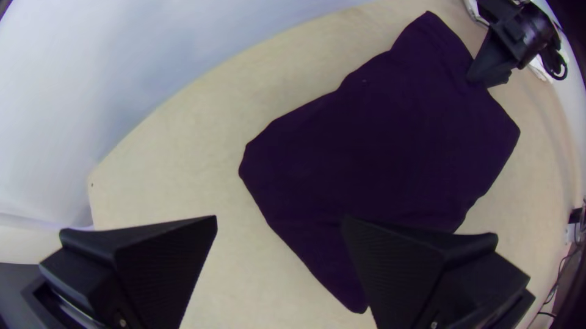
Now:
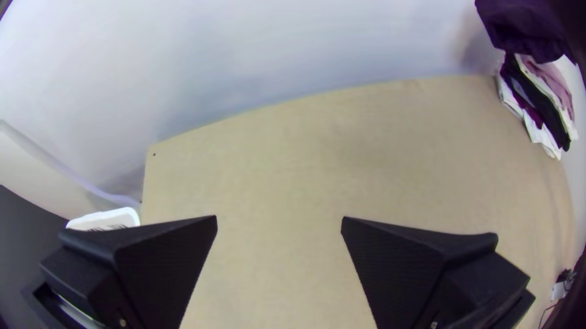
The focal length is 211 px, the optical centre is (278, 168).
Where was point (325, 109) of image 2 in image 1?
[240, 75]
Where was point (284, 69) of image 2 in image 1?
[188, 43]
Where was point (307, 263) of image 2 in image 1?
[256, 278]
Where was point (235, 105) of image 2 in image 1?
[151, 101]
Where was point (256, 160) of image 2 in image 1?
[172, 164]
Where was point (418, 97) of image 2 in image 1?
[363, 27]
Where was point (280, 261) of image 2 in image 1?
[226, 279]
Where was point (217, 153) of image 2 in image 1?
[137, 167]
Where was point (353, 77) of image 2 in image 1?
[277, 24]
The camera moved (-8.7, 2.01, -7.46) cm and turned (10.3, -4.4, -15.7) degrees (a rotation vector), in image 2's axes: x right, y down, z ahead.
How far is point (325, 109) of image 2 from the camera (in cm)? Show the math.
Same point in image 1: (240, 75)
Lens distortion: too large to triangulate
Estimated depth ≈ 36.7 cm
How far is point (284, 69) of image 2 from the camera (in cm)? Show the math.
Same point in image 1: (188, 43)
Lens distortion: too large to triangulate
Estimated depth ≈ 40.7 cm
